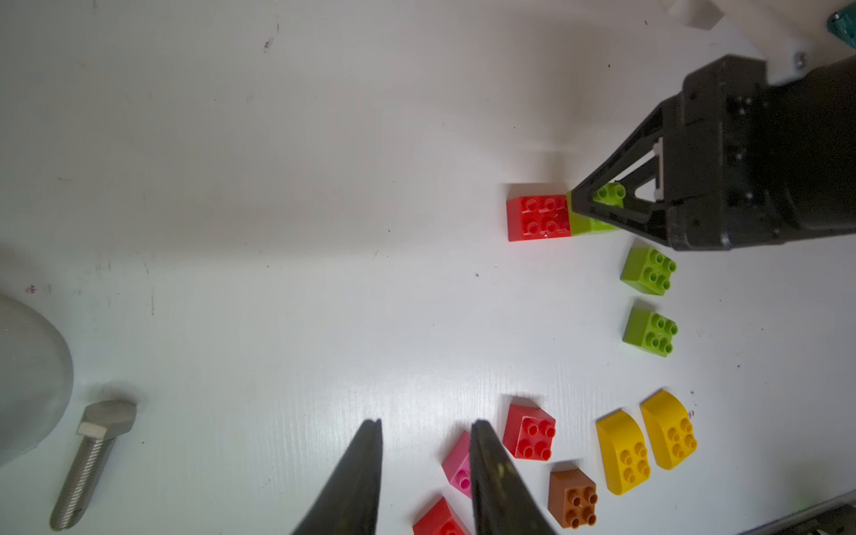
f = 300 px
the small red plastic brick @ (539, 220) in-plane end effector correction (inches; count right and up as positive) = (+3.5, +0.5)
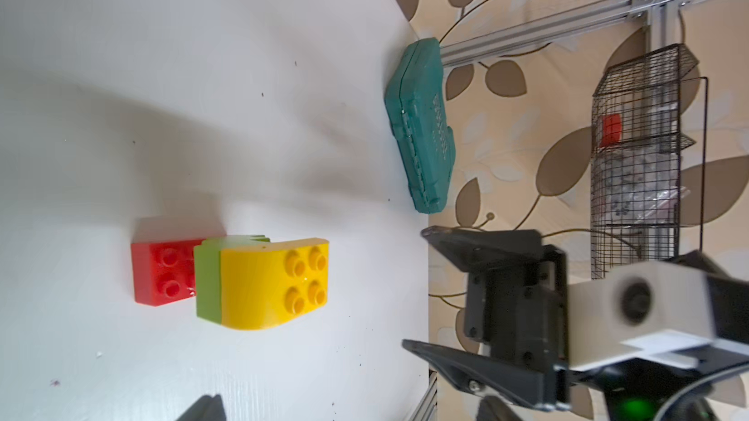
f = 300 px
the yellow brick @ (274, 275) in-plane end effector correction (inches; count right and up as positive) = (-1.3, +0.6)
